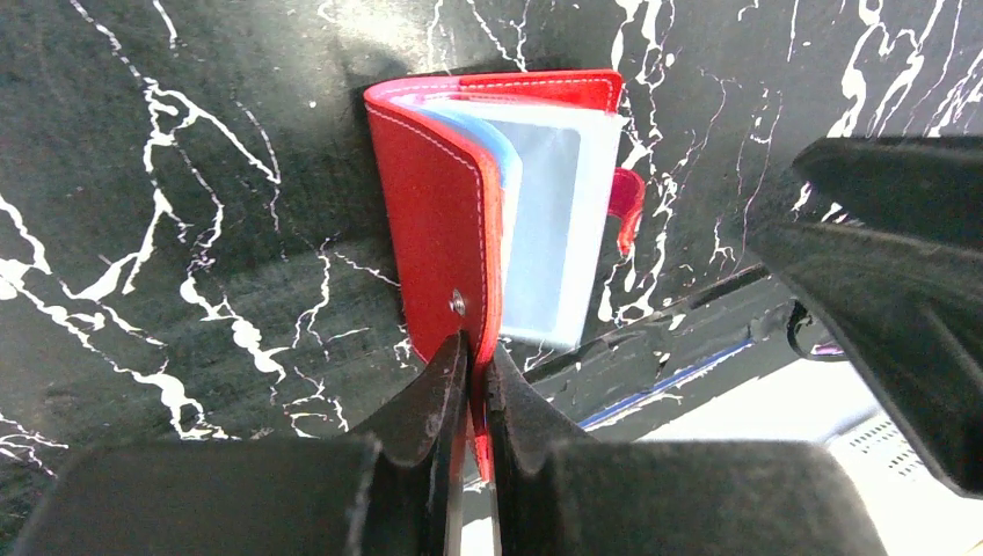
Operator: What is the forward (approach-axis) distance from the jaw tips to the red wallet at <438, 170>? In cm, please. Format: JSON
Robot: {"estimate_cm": 1}
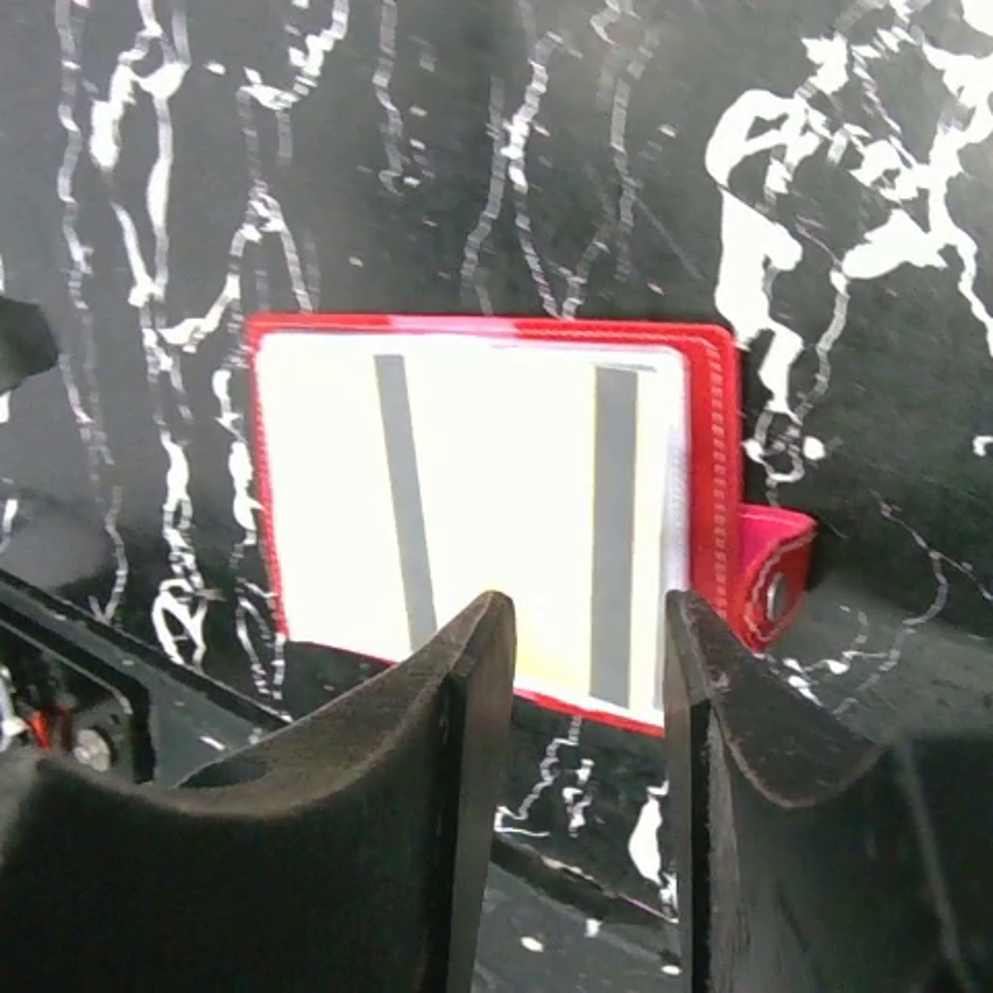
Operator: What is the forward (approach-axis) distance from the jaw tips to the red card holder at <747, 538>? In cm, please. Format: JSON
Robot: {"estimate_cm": 4}
